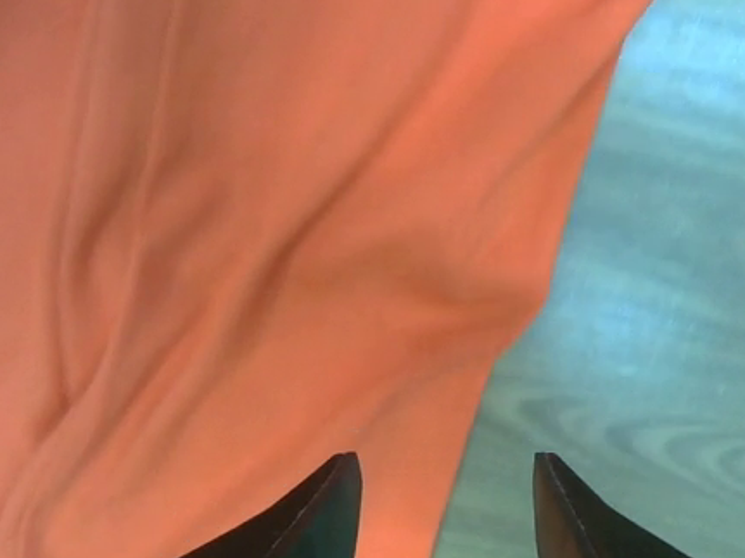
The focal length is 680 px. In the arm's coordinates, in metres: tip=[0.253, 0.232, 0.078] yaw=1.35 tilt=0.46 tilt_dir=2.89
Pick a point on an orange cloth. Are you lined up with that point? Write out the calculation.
Orange cloth: pixel (242, 204)
Going straight down, the gripper lands at: (447, 359)
Offset right in the picture: about -0.056 m
Offset up in the picture: about 0.048 m
Picture right, in the arm's axes = (cos(yaw), sin(yaw)) = (cos(1.35), sin(1.35)) = (0.219, 0.976)
Picture up, in the arm's axes = (-sin(yaw), cos(yaw)) = (-0.976, 0.219)
Move = offset right * picture right + offset up * picture up = -0.056 * (0.219, 0.976) + 0.048 * (-0.976, 0.219) = (-0.059, -0.044) m
Goal = tip + move = (0.253, 0.232) + (-0.059, -0.044) = (0.194, 0.188) m
Length of the move = sqrt((-0.059)^2 + (-0.044)^2) = 0.074 m
Lined up (within 0.02 m)? 0.074 >= 0.02, so no
